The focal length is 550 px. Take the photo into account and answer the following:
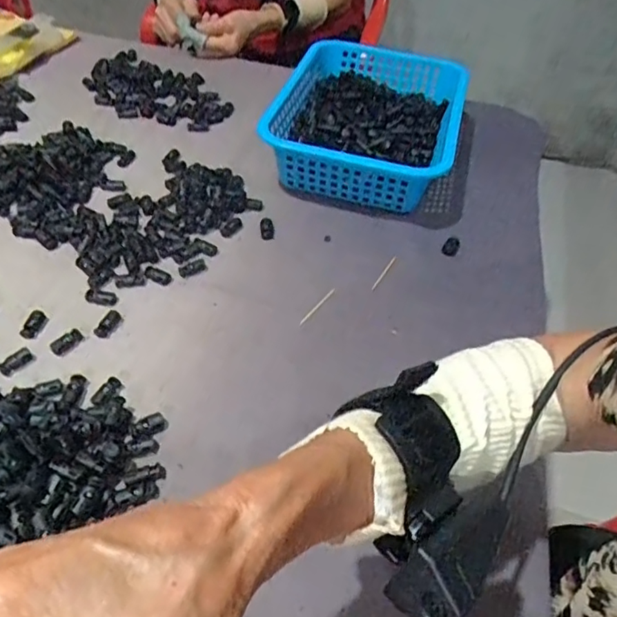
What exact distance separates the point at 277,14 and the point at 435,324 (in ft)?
2.208

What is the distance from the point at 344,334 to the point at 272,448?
14.4cm

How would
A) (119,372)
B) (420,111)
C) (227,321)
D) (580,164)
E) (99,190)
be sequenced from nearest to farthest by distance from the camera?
(119,372)
(227,321)
(99,190)
(420,111)
(580,164)

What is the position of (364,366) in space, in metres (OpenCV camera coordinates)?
(0.052, 0.054, 0.513)

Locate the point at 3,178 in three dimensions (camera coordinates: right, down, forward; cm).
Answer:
(-34.9, -14.9, 63.1)

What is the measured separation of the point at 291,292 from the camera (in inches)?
22.13

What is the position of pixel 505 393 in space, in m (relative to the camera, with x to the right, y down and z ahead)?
(0.102, 0.044, 0.285)

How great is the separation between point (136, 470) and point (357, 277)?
0.959ft

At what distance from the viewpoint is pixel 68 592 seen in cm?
14.6

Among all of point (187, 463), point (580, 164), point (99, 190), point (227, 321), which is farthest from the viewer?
point (580, 164)

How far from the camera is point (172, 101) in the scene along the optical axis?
2.572 ft

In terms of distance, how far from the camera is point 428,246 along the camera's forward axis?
622 mm

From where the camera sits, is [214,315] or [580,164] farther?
[580,164]

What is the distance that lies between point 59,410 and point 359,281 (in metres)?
0.310

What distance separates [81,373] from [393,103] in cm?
49.9

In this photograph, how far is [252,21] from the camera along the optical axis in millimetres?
899

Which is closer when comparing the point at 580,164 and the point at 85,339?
the point at 85,339

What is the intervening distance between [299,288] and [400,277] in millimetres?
109

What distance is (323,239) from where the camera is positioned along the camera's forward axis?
2.022 feet

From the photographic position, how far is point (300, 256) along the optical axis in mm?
598

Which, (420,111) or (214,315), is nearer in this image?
(214,315)

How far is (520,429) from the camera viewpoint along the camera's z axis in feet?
0.934

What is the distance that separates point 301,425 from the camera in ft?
1.493
